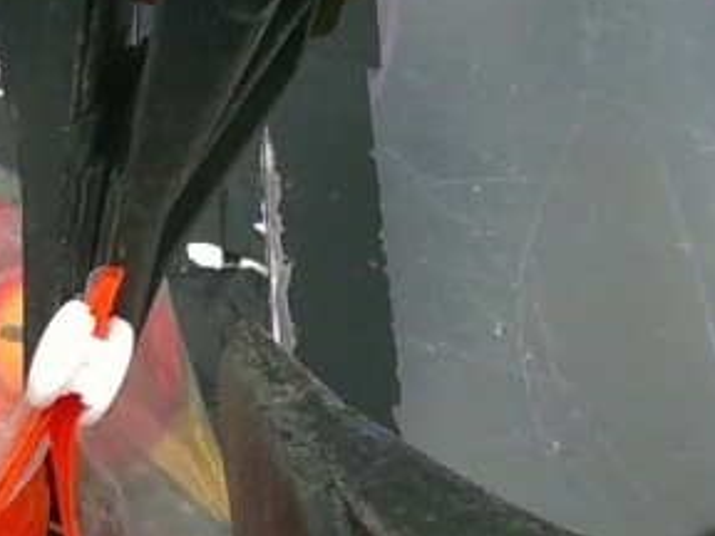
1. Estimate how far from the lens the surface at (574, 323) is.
53.4 cm
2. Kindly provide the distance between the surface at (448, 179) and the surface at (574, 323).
8.9 cm
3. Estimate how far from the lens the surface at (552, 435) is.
50.3 cm
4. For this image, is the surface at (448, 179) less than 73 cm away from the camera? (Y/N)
Y
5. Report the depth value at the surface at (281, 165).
51.2 cm
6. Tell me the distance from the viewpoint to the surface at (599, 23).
63.1 cm
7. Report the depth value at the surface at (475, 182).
55.1 cm
